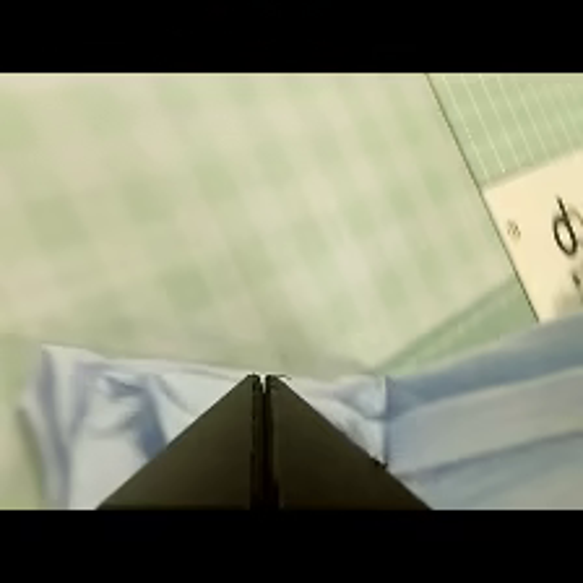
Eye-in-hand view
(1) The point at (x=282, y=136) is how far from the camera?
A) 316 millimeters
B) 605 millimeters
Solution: B
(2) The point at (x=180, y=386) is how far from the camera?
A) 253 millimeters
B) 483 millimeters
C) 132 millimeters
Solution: B
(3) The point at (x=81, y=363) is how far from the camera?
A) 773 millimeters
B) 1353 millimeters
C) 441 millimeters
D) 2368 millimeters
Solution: C
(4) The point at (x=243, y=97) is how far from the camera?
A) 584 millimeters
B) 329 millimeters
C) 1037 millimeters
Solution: A
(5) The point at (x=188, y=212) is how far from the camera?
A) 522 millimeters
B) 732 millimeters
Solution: A
